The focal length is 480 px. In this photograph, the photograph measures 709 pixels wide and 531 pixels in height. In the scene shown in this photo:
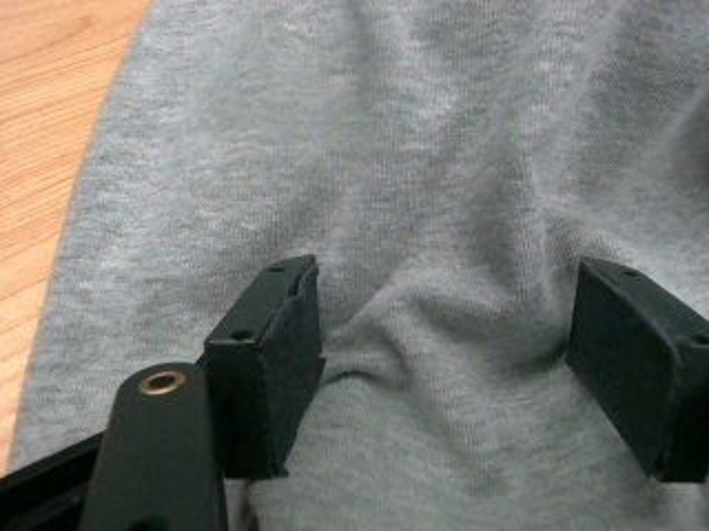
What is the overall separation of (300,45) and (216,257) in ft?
0.220

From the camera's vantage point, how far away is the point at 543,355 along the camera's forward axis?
9.0 centimetres

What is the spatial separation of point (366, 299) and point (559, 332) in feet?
0.127

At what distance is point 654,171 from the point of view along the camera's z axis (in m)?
0.108

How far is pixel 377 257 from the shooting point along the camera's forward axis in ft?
0.331

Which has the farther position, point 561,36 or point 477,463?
point 561,36

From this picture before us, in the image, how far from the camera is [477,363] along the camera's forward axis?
0.295 feet

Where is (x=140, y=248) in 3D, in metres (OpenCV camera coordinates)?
(-0.044, -0.003, 0.104)

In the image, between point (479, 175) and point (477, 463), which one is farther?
point (479, 175)

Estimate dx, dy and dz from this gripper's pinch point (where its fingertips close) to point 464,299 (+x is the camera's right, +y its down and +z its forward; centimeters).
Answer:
(0.1, 0.0, -1.8)

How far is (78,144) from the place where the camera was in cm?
14.8

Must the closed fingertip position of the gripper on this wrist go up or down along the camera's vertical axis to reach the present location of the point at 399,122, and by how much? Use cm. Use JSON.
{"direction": "up", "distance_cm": 4.0}

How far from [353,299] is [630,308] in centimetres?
5.1

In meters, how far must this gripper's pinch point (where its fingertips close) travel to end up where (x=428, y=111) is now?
0.045

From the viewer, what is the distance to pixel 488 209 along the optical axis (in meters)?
0.101

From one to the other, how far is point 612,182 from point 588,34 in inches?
1.55

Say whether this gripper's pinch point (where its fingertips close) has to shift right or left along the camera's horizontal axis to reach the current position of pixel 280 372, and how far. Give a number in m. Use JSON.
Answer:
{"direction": "left", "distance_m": 0.032}

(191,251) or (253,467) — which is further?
(191,251)

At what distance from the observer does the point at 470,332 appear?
3.63 inches

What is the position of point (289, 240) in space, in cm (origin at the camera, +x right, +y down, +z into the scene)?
(-1.3, -0.5, 10.3)

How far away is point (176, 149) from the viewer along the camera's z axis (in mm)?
116

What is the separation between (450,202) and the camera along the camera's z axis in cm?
10.7

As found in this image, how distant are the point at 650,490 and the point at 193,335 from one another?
0.284 feet

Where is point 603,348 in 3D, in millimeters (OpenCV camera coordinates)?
(43, 14, 79)
